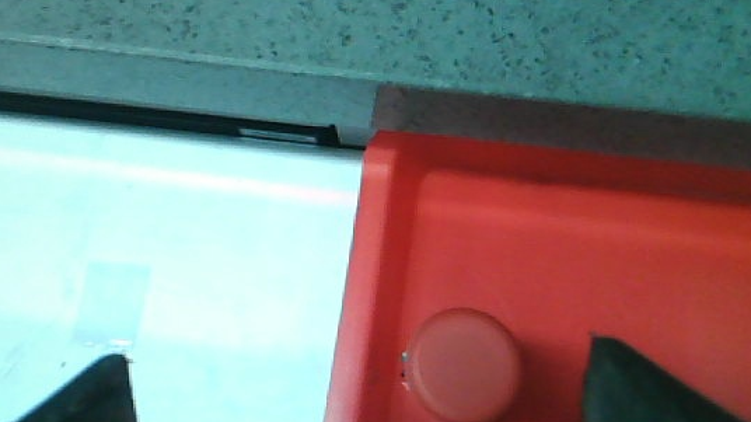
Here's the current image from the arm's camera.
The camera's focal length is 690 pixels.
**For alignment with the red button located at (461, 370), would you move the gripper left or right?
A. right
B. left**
A

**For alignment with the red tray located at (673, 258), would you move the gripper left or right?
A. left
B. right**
B

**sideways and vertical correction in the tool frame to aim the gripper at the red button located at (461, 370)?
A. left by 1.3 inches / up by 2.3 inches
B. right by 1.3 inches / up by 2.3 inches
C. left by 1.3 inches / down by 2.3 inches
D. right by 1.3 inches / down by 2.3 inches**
D

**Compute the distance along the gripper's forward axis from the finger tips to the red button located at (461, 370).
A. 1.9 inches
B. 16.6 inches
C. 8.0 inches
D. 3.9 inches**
D

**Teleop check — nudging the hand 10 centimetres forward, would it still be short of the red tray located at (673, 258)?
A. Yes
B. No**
A

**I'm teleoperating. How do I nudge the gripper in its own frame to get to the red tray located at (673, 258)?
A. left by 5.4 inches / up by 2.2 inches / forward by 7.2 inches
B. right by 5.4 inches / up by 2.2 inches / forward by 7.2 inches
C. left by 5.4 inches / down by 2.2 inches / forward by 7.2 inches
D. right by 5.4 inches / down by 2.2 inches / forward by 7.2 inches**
D

